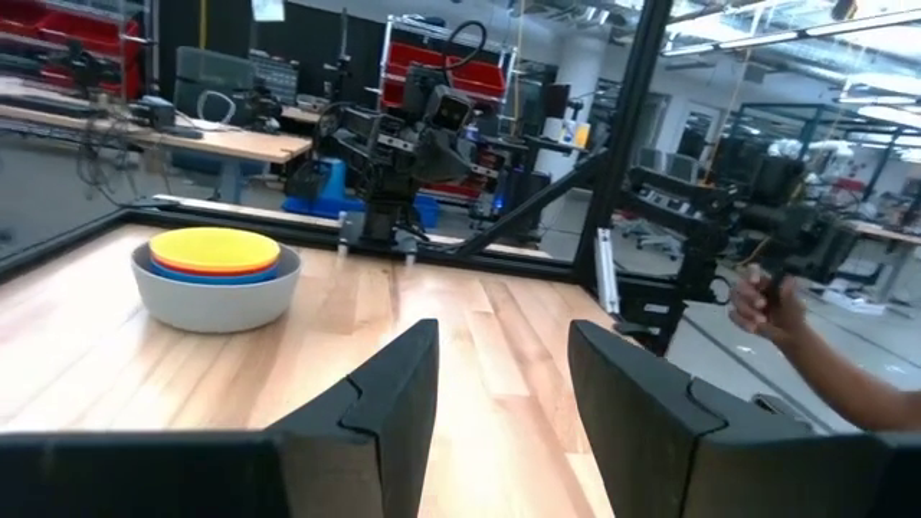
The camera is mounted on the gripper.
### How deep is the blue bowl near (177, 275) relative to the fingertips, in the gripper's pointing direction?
~310mm

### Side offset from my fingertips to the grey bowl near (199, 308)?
left 260mm

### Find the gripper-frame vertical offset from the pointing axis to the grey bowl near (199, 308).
down 133mm

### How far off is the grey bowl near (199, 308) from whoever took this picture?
~435mm

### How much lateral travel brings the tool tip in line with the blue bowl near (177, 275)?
left 282mm

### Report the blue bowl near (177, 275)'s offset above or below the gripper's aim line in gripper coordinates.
down 105mm

